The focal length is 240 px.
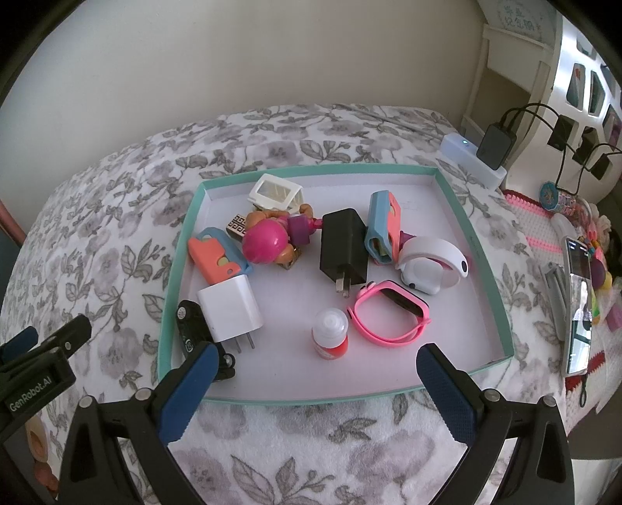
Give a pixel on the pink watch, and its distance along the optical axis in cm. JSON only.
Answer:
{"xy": [393, 319], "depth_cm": 19.3}

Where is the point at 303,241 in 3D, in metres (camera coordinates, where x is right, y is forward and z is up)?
(-0.010, 0.207, 0.028)

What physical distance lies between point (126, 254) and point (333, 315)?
29.1 centimetres

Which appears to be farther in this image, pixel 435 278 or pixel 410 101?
pixel 410 101

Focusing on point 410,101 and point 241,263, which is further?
point 410,101

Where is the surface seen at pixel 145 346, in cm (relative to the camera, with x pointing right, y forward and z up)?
(-17.0, 18.8, -7.2)

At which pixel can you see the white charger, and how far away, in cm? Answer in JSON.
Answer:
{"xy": [229, 309], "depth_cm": 16.6}

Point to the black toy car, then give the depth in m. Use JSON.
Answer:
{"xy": [190, 329], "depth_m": 0.162}

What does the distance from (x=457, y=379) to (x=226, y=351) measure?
0.172m

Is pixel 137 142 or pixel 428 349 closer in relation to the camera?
pixel 428 349

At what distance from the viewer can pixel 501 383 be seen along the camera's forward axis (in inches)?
6.18

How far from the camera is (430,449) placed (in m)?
0.138

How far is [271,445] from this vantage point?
0.486 ft

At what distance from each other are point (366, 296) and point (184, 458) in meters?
0.215

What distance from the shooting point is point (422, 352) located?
9.7cm

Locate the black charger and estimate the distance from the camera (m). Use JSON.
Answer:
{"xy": [343, 248], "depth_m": 0.176}

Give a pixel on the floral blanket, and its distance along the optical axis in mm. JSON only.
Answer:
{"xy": [116, 218], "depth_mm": 280}

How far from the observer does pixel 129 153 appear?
0.393 metres

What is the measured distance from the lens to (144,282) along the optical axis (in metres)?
0.222

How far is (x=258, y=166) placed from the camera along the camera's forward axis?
30.0 centimetres

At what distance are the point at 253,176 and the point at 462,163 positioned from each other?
31.2 centimetres

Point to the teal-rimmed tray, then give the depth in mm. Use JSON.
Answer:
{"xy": [182, 248], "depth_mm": 209}

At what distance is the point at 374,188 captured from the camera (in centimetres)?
26.6
